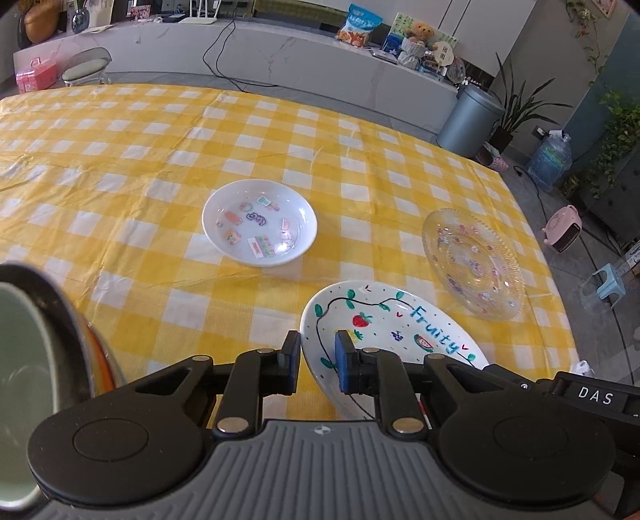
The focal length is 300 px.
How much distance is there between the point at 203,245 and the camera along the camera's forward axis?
224 millimetres

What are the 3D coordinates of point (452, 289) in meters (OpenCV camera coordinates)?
(0.123, 0.021, 0.259)

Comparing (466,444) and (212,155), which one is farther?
(212,155)

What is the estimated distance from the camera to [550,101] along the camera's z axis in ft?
4.359

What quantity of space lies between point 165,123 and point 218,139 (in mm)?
84

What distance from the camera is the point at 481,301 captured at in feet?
0.871

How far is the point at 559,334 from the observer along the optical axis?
0.928 feet

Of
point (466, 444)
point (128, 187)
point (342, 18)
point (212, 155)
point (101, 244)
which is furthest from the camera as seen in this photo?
point (342, 18)

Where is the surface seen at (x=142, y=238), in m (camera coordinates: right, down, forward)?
(-0.145, -0.024, 0.211)

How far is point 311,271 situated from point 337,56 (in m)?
1.422

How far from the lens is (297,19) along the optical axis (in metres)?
1.175

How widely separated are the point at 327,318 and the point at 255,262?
0.072 metres

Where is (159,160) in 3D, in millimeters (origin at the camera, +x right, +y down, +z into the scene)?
(-169, -111, 266)

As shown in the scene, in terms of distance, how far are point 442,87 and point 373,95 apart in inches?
14.87

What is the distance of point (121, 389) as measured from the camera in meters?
0.064

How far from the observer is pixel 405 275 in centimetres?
26.6

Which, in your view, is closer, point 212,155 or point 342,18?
point 212,155

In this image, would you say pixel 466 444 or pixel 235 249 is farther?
pixel 235 249

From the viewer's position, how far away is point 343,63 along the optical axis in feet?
4.038

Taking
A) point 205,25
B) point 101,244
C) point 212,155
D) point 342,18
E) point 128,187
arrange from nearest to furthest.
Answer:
point 101,244 < point 128,187 < point 212,155 < point 205,25 < point 342,18

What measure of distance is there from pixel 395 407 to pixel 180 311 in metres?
0.167

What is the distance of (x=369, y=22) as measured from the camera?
1.168 metres

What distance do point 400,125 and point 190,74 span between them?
1172 mm
